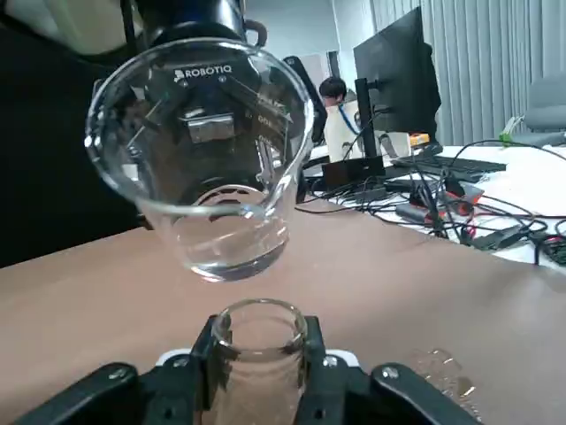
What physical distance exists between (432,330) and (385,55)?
3.065 ft

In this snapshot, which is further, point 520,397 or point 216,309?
point 216,309

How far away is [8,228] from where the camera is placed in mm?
1102

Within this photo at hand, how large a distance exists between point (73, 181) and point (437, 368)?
120.1 cm

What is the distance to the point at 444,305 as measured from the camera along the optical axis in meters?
0.42

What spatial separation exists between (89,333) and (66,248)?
0.76m

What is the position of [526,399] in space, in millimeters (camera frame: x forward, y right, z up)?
(280, 199, -153)

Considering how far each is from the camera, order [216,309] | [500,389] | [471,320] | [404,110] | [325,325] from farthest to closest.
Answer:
1. [404,110]
2. [216,309]
3. [325,325]
4. [471,320]
5. [500,389]

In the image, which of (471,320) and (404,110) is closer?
(471,320)

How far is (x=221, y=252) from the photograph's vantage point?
19.3 centimetres

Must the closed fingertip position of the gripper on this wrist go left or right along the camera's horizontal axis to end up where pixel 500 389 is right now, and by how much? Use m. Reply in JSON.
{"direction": "right", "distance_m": 0.195}

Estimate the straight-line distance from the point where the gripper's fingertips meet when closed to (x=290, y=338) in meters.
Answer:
0.02

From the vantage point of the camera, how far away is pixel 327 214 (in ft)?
2.93

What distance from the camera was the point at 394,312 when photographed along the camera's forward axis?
431 mm

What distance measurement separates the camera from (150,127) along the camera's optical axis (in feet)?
0.68

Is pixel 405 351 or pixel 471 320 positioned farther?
pixel 471 320

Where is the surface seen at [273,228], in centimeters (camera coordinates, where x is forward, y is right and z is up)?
(19.5, -0.6, -0.8)

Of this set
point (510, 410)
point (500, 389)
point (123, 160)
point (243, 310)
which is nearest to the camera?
point (243, 310)

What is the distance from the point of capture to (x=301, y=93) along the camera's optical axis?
0.664 ft

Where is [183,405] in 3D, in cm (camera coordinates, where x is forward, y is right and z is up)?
(8.4, -2.5, -4.7)

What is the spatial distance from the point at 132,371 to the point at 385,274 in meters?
0.47

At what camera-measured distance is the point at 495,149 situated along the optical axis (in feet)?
3.65

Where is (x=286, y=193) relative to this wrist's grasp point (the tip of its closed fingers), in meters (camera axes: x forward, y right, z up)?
(0.035, 0.010, 0.066)

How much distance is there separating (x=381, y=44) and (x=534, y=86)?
2.81 m

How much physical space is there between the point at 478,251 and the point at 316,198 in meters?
0.58

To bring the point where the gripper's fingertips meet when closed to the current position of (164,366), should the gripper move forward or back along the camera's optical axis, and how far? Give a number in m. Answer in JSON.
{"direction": "back", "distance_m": 0.049}

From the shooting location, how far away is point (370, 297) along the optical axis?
1.562 ft
